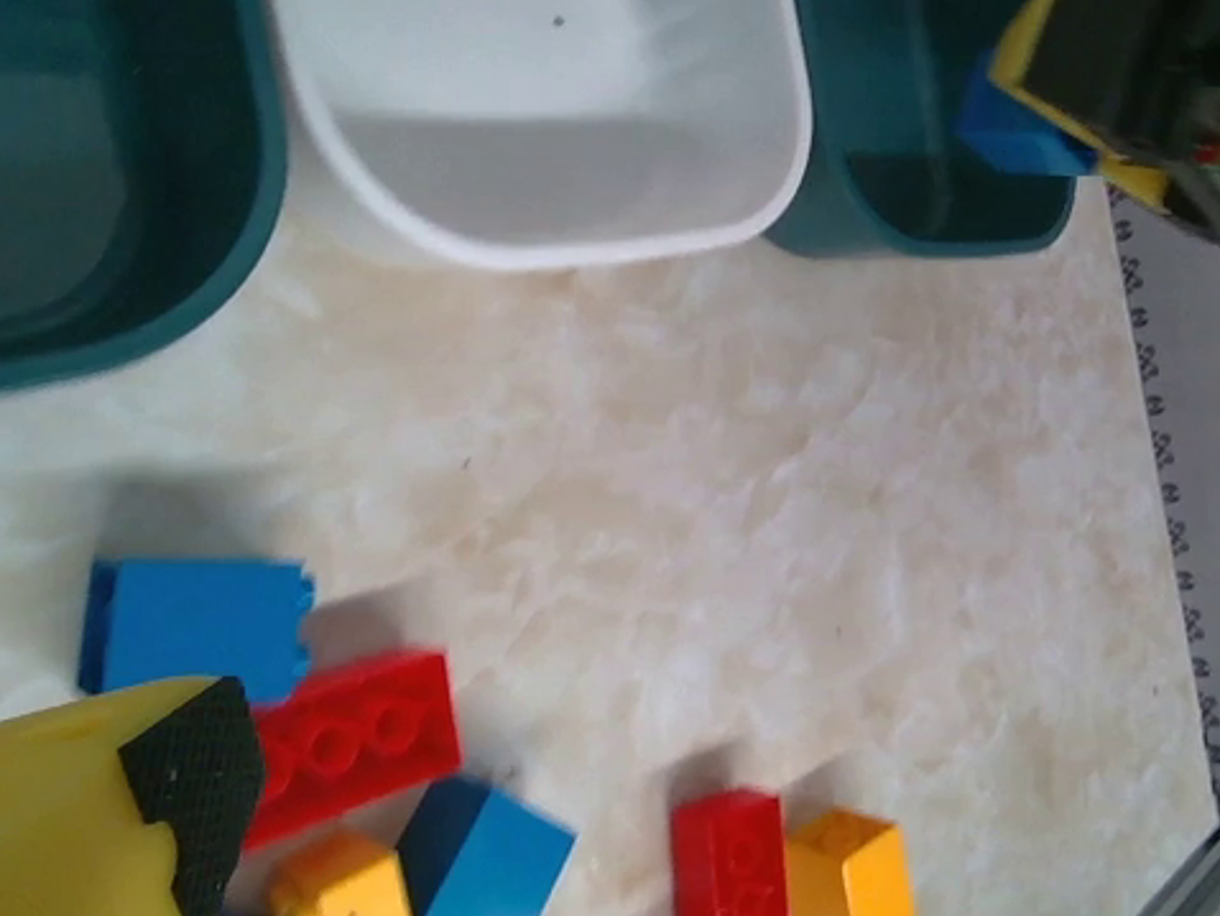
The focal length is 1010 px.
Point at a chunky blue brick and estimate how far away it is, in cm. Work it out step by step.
Position in the image: (486, 858)
Edges: (399, 841), (542, 913)
Apparent size = sqrt((542 - 399)^2 + (913 - 841)^2) = 160 px
True size ≈ 4.3 cm
Depth = focal length * true size / apparent size = 1010 * 4.3 / 160 = 27.1 cm
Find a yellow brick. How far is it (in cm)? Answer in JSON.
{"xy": [338, 901], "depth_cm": 23.0}
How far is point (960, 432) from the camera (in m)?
0.464
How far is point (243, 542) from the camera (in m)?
0.256
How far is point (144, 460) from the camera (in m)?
0.243
